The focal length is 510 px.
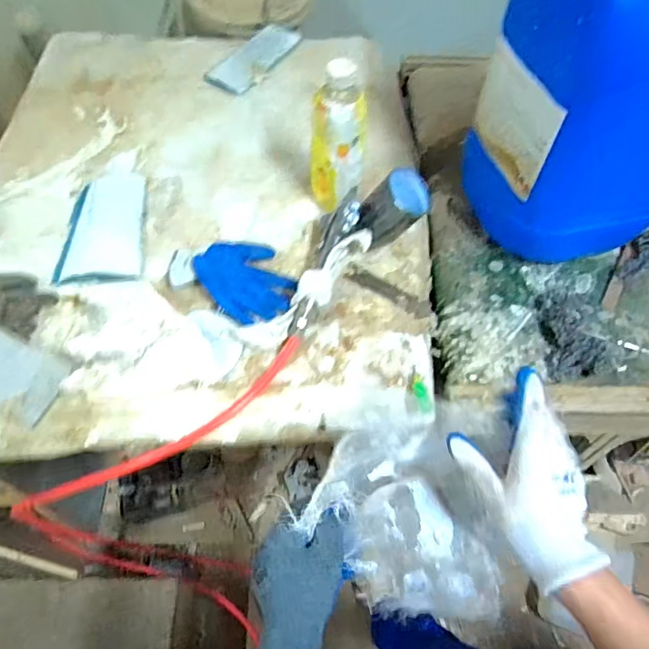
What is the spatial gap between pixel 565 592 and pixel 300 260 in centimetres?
61.0

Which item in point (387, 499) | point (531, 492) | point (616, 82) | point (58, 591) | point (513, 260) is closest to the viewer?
point (531, 492)

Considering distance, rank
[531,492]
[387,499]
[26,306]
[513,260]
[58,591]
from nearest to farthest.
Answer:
1. [531,492]
2. [387,499]
3. [26,306]
4. [513,260]
5. [58,591]

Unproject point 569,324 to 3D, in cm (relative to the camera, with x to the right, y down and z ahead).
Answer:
(35.2, 0.5, 74.1)

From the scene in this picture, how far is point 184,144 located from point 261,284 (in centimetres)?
40.7

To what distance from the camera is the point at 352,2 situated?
1.769 meters

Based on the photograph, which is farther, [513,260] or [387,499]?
[513,260]

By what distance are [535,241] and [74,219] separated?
0.759 m

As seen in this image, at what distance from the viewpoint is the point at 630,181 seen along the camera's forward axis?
78.7cm

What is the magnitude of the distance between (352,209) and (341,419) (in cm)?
30.9

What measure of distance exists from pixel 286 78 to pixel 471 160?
1.583 feet

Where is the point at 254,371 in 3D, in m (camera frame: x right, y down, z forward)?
(-0.101, 0.071, 0.724)

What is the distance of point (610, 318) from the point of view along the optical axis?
2.625 ft

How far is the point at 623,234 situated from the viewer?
848 mm

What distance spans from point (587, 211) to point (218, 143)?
0.679 m

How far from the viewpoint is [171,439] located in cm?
67.2

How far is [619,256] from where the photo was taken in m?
0.873

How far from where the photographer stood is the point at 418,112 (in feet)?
3.867

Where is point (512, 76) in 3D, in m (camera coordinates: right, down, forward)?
(0.255, -0.330, 0.740)

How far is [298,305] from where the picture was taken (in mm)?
750

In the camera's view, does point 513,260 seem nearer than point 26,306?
No

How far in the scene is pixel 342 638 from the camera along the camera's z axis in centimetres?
119.4

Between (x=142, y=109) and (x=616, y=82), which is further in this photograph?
(x=142, y=109)
